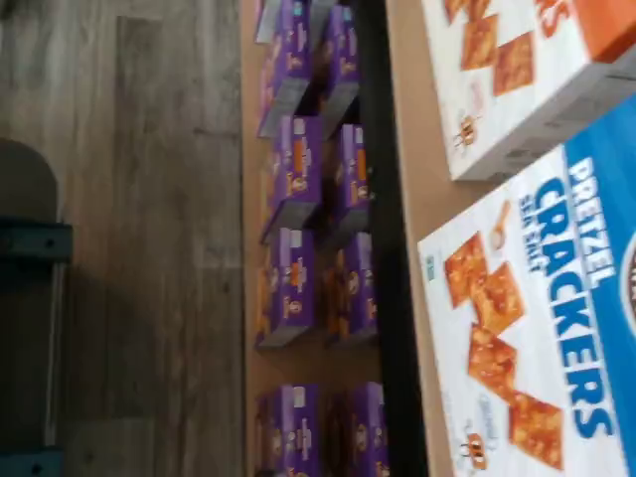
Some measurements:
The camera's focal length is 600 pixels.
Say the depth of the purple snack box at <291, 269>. ~0.824 metres.
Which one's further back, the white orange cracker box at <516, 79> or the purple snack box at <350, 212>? The purple snack box.
